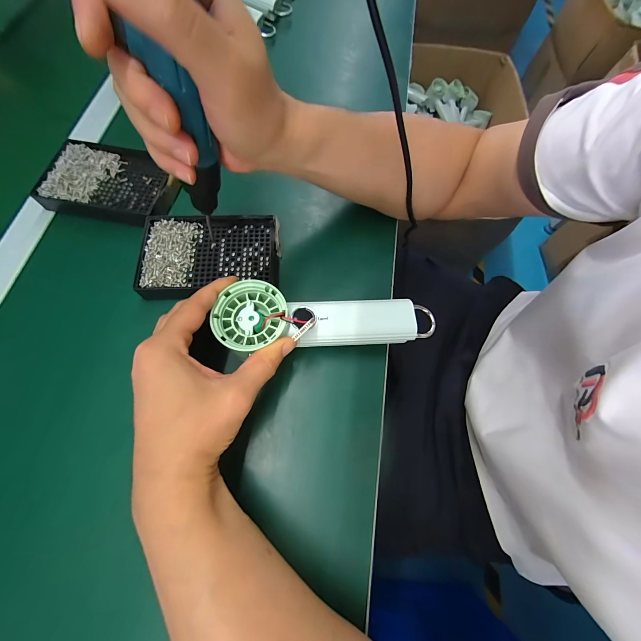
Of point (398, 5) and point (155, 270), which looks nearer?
point (155, 270)

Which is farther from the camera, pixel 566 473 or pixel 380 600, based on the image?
pixel 380 600

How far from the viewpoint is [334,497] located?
0.796 ft

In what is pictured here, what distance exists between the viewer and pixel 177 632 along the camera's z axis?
0.512 feet

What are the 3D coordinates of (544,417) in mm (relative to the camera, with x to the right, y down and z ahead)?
(217, 94, 280)

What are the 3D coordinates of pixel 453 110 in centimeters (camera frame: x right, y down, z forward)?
(49.8, -78.7, 107.8)

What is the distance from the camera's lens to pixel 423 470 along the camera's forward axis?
15.24 inches

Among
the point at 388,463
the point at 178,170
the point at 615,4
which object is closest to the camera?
the point at 178,170

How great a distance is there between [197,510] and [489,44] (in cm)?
235.6

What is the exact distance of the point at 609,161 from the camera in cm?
20.5

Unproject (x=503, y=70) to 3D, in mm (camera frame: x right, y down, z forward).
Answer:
(652, -892, 1025)

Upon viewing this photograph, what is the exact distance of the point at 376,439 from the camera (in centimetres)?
26.4

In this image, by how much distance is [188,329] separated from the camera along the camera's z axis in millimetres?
206

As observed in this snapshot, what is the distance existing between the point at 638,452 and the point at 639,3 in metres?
2.056

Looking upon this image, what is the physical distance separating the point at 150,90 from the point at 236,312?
0.150 m

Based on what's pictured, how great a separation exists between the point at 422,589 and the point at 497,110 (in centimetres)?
159.7

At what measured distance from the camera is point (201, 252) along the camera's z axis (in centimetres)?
30.5

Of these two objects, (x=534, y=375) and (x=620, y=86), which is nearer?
(x=620, y=86)

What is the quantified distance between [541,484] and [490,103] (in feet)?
4.531

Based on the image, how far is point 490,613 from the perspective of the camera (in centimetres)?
70.9

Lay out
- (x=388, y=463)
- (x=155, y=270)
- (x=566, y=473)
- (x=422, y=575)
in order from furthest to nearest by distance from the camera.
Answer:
(x=422, y=575) → (x=388, y=463) → (x=155, y=270) → (x=566, y=473)

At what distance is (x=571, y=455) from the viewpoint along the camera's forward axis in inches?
9.49

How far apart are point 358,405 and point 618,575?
181 mm
